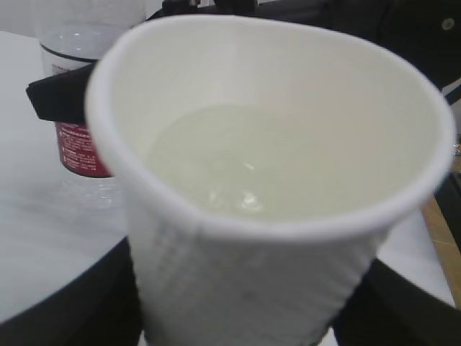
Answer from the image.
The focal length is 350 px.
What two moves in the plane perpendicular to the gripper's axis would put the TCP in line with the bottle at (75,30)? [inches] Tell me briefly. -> It's 3.4 in to the left and 2.7 in up.
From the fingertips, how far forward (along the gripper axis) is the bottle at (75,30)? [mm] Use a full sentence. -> In the gripper's forward direction, the gap from the tips to the bottle at (75,30) measures 102 mm.
